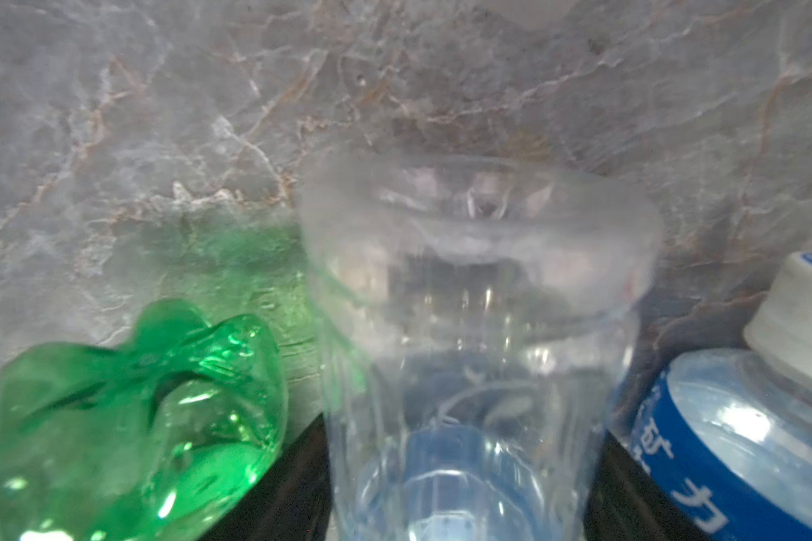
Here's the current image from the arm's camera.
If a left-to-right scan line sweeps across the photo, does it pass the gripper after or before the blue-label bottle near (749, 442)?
before
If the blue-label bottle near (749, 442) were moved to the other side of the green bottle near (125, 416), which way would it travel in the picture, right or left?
left
